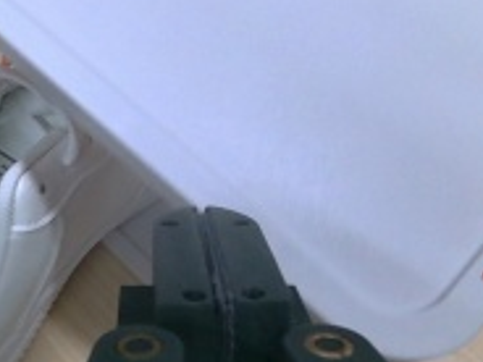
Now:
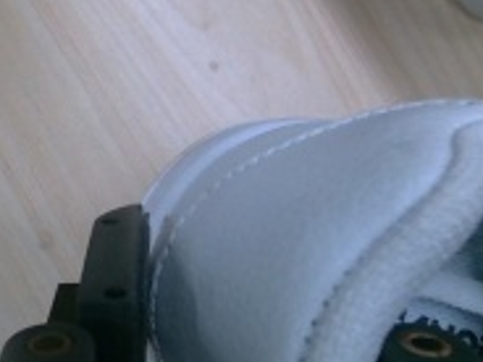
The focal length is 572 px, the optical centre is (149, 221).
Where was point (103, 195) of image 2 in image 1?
out of view
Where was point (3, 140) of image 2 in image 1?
out of view
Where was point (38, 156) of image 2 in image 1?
out of view
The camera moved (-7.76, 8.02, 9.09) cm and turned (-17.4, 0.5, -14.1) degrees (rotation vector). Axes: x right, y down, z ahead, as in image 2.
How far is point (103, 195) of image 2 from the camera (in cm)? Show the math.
Same point in image 1: out of view, so can't triangulate
Depth by eye ≈ 19.8 cm
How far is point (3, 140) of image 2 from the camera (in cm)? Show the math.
Same point in image 1: out of view, so can't triangulate
Depth by eye ≈ 19.9 cm
